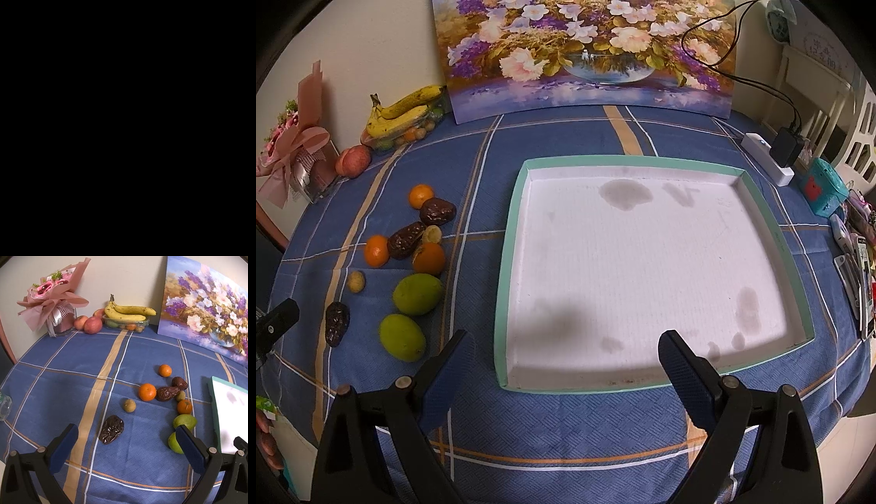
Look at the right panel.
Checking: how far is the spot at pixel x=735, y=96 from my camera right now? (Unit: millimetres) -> Approximately 374 millimetres.
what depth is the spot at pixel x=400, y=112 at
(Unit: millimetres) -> The depth is 340 millimetres.
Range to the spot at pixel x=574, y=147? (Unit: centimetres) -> Depth: 29.7 centimetres.
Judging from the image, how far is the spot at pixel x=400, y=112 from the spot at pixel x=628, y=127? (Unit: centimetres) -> 46.9 centimetres or so.
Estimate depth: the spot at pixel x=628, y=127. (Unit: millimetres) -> It's roughly 320 millimetres from the lens.
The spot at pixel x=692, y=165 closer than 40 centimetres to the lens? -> Yes
